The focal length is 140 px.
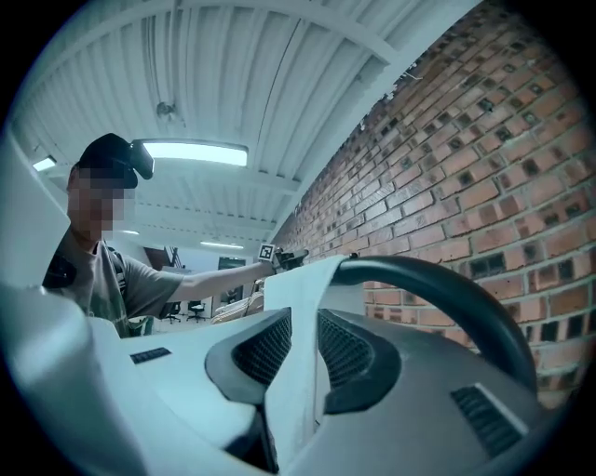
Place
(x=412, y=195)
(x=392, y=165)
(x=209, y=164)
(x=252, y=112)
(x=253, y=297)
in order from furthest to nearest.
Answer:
(x=209, y=164), (x=252, y=112), (x=253, y=297), (x=392, y=165), (x=412, y=195)

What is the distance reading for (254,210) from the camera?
2.72 metres

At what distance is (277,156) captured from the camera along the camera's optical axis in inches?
59.27

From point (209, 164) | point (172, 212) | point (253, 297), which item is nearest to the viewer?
point (253, 297)

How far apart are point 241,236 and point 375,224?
4.10 m

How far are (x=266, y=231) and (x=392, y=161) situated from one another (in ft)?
11.36

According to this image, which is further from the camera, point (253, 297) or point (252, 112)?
point (252, 112)

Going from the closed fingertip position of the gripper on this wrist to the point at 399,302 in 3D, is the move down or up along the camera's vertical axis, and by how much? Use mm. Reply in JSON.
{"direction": "down", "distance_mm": 166}

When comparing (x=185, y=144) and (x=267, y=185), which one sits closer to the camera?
(x=185, y=144)

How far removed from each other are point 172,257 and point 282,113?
7784mm

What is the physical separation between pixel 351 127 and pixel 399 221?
0.76 meters

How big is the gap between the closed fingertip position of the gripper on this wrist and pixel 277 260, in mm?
414

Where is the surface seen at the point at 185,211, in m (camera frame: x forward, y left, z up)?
(2.606, 2.558, 0.619)

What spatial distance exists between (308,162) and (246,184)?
0.84 meters

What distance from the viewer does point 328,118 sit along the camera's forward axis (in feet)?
3.44

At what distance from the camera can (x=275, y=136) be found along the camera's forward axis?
124.2 centimetres

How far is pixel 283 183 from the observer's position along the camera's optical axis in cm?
183.7

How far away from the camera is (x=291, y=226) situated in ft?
5.72

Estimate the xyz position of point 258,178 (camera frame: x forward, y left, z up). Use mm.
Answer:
(1717, 550, 802)

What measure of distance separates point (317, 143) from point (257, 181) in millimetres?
869

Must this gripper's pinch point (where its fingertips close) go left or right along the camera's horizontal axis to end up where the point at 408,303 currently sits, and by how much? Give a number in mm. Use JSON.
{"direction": "right", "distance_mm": 360}

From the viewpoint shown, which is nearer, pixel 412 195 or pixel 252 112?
pixel 412 195

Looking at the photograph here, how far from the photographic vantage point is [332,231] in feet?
2.86

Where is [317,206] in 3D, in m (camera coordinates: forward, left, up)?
(1.135, -0.137, 0.266)

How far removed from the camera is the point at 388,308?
43.6 cm

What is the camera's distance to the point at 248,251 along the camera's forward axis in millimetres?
4444

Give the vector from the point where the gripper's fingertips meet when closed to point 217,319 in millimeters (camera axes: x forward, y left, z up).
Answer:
(414, 360, -302)
